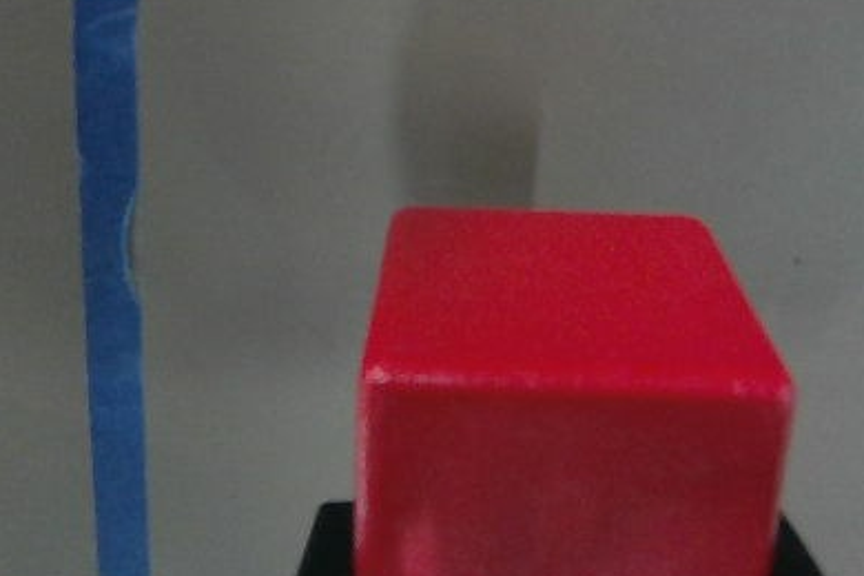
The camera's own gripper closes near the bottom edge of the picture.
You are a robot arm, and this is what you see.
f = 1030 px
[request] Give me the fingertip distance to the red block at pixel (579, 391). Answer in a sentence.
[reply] The straight-line distance between the gripper tips and the red block at pixel (579, 391) is 56 mm.
